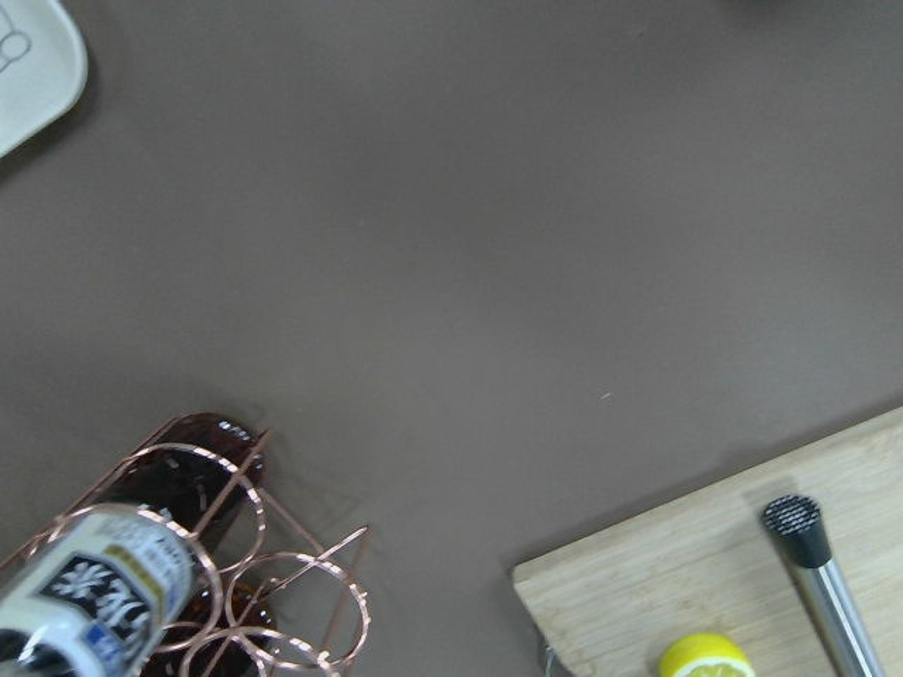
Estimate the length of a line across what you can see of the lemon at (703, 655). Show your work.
Physical size: about 5.2 cm
Edges: (663, 655), (744, 655)
Size in pixels = 744 - 663 = 81 px
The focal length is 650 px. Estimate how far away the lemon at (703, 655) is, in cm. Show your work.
Depth = focal length * physical size / size in pixels = 650 * 5.2 / 81 = 41.7 cm
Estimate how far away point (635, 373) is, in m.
0.40
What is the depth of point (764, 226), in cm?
36.8
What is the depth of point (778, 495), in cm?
40.9
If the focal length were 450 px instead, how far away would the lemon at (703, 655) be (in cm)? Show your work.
Depth = focal length * physical size / size in pixels = 450 * 5.2 / 81 = 28.9 cm
